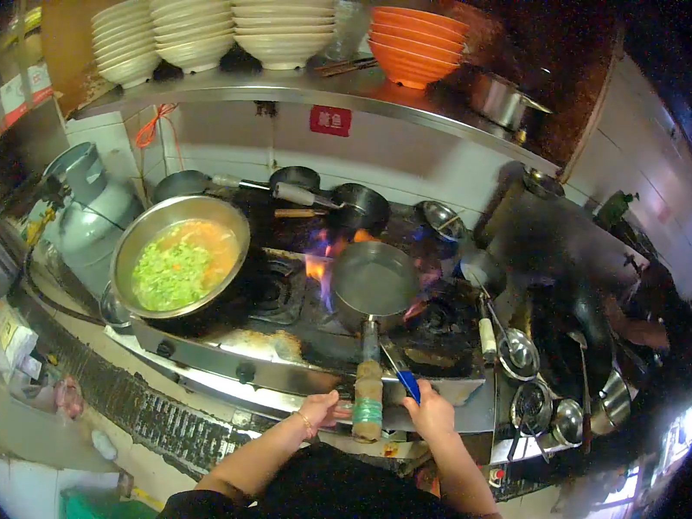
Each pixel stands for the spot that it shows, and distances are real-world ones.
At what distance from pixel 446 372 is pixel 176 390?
1.36m

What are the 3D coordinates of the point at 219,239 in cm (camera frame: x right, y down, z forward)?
(-30.9, -5.0, 60.5)

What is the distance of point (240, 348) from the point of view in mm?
516

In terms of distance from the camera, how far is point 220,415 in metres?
1.08

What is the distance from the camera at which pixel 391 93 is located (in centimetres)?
42.6

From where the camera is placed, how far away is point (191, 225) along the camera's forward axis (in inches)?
24.53

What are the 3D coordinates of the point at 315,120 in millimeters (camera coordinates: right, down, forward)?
(-98, -481, 834)

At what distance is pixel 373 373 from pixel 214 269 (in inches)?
15.63

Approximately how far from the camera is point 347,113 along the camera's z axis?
82.2 centimetres

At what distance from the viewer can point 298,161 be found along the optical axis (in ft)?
3.16

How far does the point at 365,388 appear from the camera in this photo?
1.254 feet

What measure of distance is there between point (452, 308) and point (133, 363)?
1.90 meters

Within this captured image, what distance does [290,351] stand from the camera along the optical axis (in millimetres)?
536

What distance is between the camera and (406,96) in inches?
16.84

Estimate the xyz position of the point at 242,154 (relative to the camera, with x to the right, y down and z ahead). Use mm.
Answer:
(-400, -414, 940)
